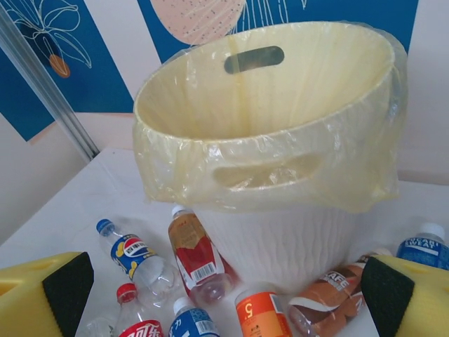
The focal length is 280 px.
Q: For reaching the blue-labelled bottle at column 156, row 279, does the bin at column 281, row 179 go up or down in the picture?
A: down
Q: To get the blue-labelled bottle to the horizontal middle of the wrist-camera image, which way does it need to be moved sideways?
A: right
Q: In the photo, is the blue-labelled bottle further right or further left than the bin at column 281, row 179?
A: left
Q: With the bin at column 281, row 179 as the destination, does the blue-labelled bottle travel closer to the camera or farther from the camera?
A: closer
